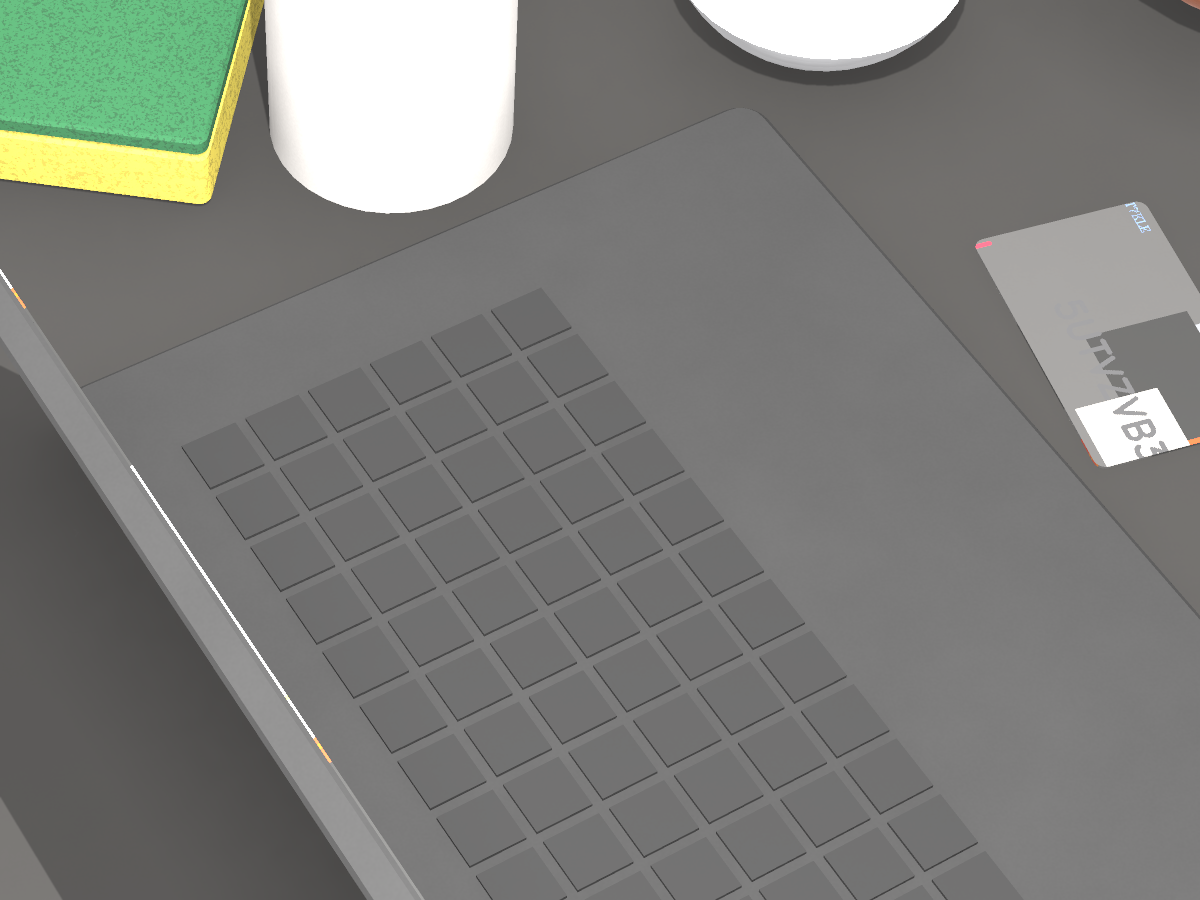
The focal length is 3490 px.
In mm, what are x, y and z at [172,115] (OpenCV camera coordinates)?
(-119, -93, 974)

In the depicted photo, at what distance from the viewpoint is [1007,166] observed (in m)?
1.014

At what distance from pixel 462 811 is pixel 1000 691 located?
14.1 cm

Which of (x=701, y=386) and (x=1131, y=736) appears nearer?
(x=1131, y=736)

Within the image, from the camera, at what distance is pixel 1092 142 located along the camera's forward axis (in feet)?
3.351

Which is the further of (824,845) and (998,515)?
(998,515)

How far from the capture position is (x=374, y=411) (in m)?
0.931

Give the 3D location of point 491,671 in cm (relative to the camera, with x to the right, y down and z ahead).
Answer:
(-2.7, 5.6, 88.1)

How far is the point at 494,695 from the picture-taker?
2.875 feet

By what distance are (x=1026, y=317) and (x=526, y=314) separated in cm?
14.1

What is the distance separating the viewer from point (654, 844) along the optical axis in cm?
85.1

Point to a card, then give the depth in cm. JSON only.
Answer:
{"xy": [1107, 327], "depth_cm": 97.6}

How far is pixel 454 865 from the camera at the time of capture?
84.6 cm

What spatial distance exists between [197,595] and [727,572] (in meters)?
0.269

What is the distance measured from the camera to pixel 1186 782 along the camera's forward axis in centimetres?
87.1

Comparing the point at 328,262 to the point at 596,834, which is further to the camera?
the point at 328,262

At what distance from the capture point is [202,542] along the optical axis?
0.903 meters

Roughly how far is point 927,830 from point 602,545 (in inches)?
4.57
